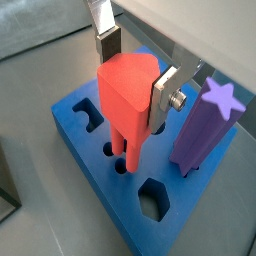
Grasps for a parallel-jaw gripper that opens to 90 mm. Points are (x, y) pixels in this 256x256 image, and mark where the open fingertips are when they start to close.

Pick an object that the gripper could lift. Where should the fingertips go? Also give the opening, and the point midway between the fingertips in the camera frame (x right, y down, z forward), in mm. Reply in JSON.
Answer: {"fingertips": [[183, 99], [233, 145]], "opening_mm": 65, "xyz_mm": [94, -6, 178]}

